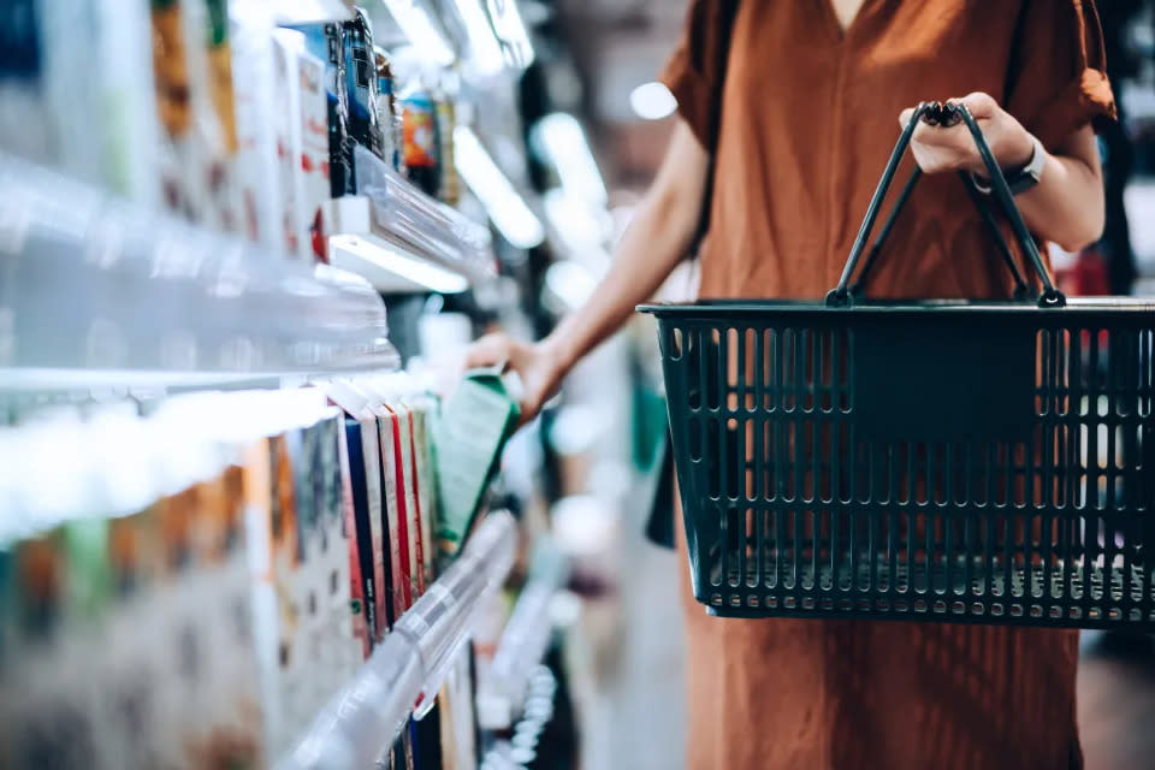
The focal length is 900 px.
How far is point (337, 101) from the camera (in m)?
1.041
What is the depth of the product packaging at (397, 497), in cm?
109.6
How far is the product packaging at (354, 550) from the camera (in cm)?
95.7
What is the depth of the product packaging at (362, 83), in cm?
110.4
